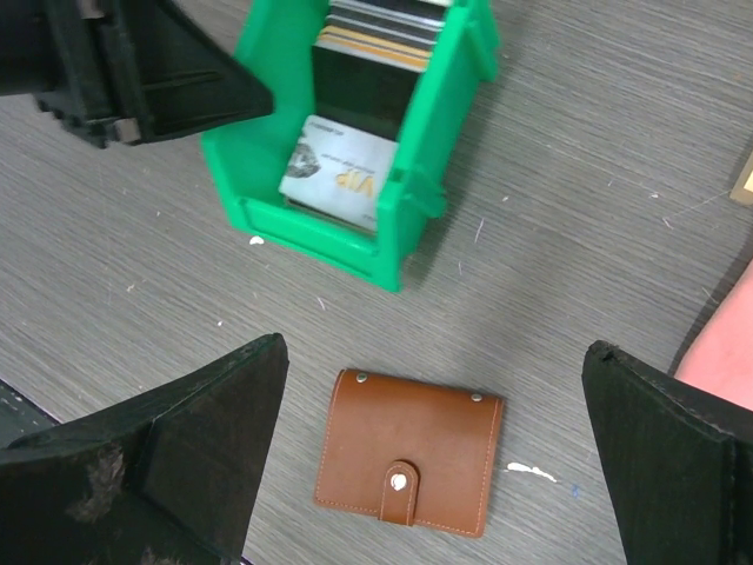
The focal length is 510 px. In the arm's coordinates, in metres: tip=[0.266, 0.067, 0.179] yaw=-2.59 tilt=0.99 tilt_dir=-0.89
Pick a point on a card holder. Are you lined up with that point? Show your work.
Card holder: pixel (412, 436)
Going straight down, the gripper lands at: (486, 345)
Error right in the image ≈ -0.043 m
Error up in the image ≈ -0.053 m
Image right, in the arm's axes = (cos(yaw), sin(yaw)) = (cos(-2.59), sin(-2.59)) = (-0.852, -0.524)
Image up, in the arm's axes = (-sin(yaw), cos(yaw)) = (0.524, -0.852)
Move = error right * image right + error up * image up = -0.043 * (-0.852, -0.524) + (-0.053) * (0.524, -0.852) = (0.009, 0.068) m
Goal = tip + move = (0.266, 0.067) + (0.009, 0.068) = (0.275, 0.135) m
Length of the move = sqrt(0.009^2 + 0.068^2) = 0.069 m
Lined up (within 0.02 m)? 0.069 >= 0.02, so no
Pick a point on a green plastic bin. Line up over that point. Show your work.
Green plastic bin: pixel (248, 147)
Going straight down, the gripper lands at: (486, 345)
Error right in the image ≈ -0.131 m
Error up in the image ≈ 0.115 m
Image right, in the arm's axes = (cos(yaw), sin(yaw)) = (cos(-2.59), sin(-2.59)) = (-0.852, -0.524)
Image up, in the arm's axes = (-sin(yaw), cos(yaw)) = (0.524, -0.852)
Move = error right * image right + error up * image up = -0.131 * (-0.852, -0.524) + 0.115 * (0.524, -0.852) = (0.172, -0.029) m
Goal = tip + move = (0.266, 0.067) + (0.172, -0.029) = (0.438, 0.038) m
Length of the move = sqrt(0.172^2 + (-0.029)^2) = 0.174 m
Lined up before moving (within 0.02 m)? 0.174 >= 0.02, so no
